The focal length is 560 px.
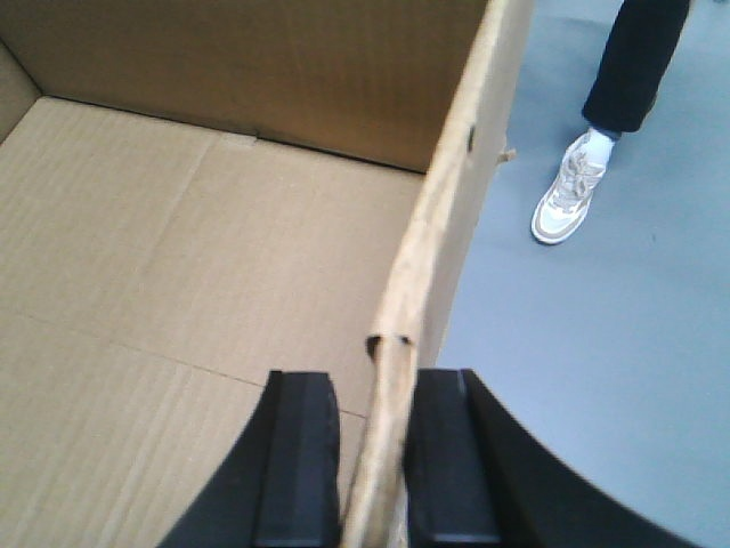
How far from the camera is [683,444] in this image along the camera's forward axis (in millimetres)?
1003

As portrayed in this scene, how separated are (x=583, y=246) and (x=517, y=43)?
97.4cm

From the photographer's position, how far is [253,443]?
0.084m

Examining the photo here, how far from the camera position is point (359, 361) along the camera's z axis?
29.8 cm

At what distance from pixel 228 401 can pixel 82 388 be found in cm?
7.7

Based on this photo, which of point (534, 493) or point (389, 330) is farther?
point (389, 330)

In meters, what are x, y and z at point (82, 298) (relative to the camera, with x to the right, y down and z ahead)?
(-0.156, 0.025, 0.315)

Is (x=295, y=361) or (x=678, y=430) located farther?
(x=678, y=430)

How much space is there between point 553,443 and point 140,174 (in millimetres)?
887

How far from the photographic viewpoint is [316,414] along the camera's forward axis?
9.3 centimetres

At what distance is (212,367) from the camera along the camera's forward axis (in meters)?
0.291

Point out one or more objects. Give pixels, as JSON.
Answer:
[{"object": "dark trouser leg", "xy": [639, 58]}]

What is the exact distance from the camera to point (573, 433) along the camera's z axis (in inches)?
39.44

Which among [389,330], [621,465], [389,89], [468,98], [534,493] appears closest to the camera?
[534,493]

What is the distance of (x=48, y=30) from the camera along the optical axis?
0.328 meters

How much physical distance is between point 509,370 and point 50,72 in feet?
2.889

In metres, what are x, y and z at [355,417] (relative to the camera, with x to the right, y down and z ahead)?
(-0.006, 0.086, 0.296)

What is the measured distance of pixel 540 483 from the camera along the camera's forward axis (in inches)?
2.86
